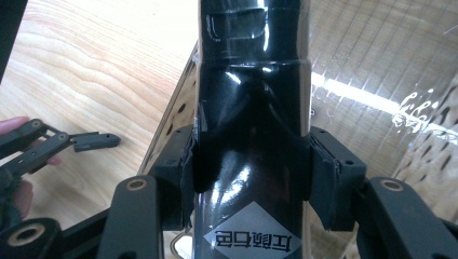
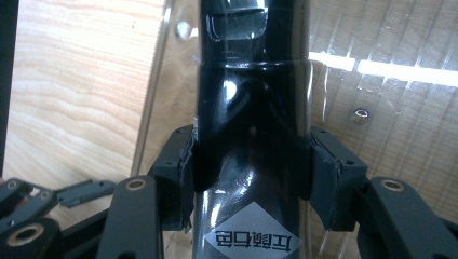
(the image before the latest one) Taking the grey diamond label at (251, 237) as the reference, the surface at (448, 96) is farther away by 9 cm.
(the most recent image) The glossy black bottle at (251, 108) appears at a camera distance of 7 cm.
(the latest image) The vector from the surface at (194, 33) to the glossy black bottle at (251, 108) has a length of 12 cm.
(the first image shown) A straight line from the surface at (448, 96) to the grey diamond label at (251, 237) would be 18 cm long.
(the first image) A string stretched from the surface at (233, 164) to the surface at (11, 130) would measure 22 cm.
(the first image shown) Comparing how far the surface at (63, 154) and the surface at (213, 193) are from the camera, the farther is the surface at (63, 154).
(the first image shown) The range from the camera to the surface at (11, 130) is 20 cm.
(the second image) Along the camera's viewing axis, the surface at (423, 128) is 11 cm out.
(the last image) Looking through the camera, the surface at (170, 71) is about 18 cm away.
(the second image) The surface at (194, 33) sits 17 cm from the camera.
